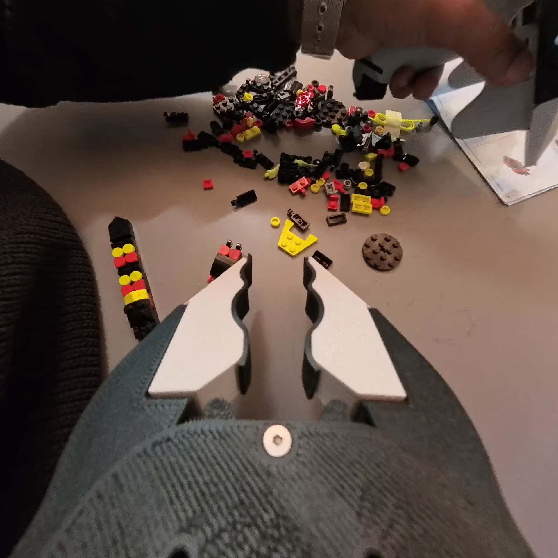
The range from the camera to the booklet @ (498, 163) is 22.1 centimeters.
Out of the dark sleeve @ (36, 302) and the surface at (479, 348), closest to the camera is the dark sleeve @ (36, 302).
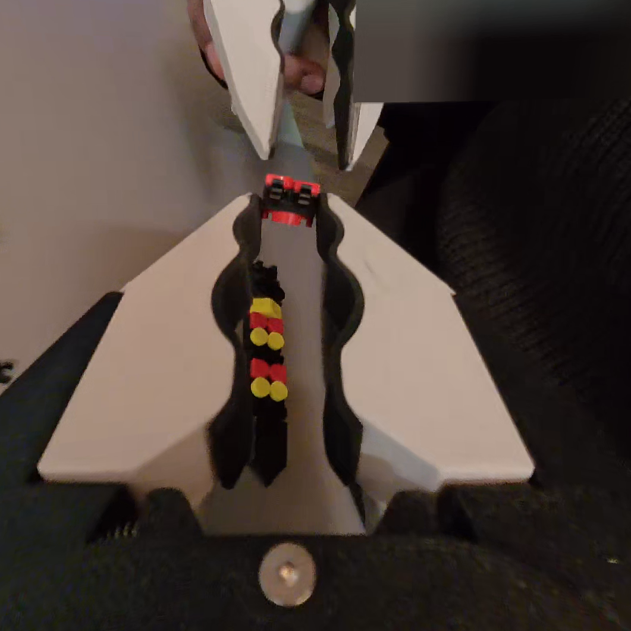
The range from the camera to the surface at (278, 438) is 19.4 centimeters.
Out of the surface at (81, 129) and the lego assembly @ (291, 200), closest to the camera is the lego assembly @ (291, 200).
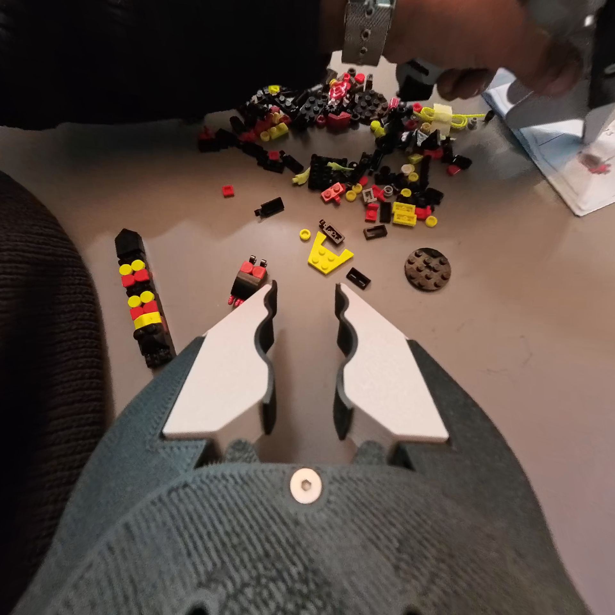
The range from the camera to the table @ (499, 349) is 17.2 centimeters.
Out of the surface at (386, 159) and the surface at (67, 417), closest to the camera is the surface at (67, 417).
